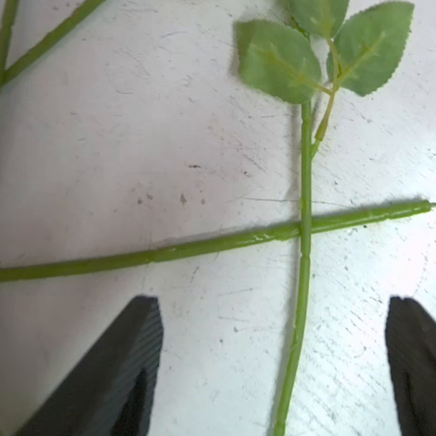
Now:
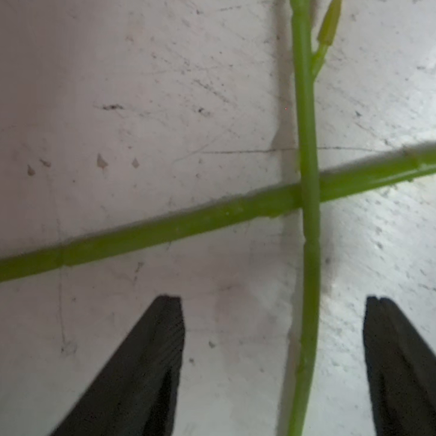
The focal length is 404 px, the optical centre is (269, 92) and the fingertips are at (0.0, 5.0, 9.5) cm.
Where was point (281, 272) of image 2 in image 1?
[284, 281]
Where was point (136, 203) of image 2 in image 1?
[200, 227]
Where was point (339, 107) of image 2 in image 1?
[325, 178]
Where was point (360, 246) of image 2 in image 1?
[334, 267]
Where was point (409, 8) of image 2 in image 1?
[365, 125]
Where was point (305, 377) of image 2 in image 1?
[294, 359]
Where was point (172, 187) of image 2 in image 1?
[223, 218]
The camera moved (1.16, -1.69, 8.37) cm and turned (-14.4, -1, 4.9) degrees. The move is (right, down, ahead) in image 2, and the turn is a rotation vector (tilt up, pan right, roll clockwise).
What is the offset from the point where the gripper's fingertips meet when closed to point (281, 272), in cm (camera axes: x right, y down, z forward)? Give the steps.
In image 1: (284, 281)
Lens distortion: small
Corrected for the turn = (284, 281) rotated by (14.4, 1, -4.9) degrees = (300, 166)
Shift in y = 166 - 272 = -106 px
Pixels from centre = 166 - 92 = 74 px
Depth = (focal length * move down - pixels from centre * move ahead) / shift = (404 * (-1.69) - 74 * 8.37) / (-106) = (-682.76 - 619.38) / (-106) = -1302.14 / (-106) = 12.3 cm
Right of the camera ≈ 0.4 cm
Down from the camera ≈ 5.1 cm
Offset = (right, down, depth) - fingertips = (0.4, 5.1, 12.3) - (0.0, 5.0, 9.5) = (0.4, 0.1, 2.8) cm
Would closing now pinch that exact spot? no
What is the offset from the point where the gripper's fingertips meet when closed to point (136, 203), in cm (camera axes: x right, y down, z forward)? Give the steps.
In image 1: (200, 227)
Lens distortion: small
Corrected for the turn = (200, 227) rotated by (14.4, 1, -4.9) degrees = (217, 125)
Shift in x = 217 - 136 = 81 px
Pixels from centre = 217 - 269 = -52 px
Depth = (focal length * move right - pixels from centre * move ahead) / shift = (404 * 1.16 - (-52) * 8.37) / 81 = (468.64 - (-435.24)) / 81 = 903.88 / 81 = 11.2 cm
Right of the camera ≈ -3.7 cm
Down from the camera ≈ 2.9 cm
Offset = (right, down, depth) - fingertips = (-3.7, 2.9, 11.2) - (0.0, 5.0, 9.5) = (-3.7, -2.1, 1.7) cm
Would closing now pinch that exact spot? no
